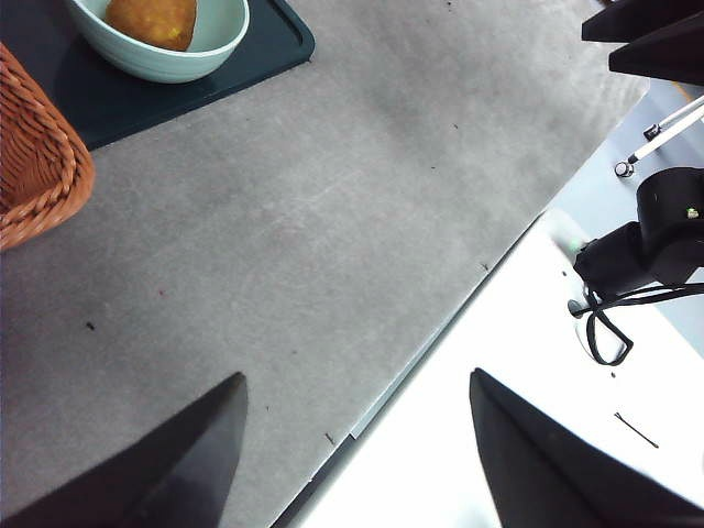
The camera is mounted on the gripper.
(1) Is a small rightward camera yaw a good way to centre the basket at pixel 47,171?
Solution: no
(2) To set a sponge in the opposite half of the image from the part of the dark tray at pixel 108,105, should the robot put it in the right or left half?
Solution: right
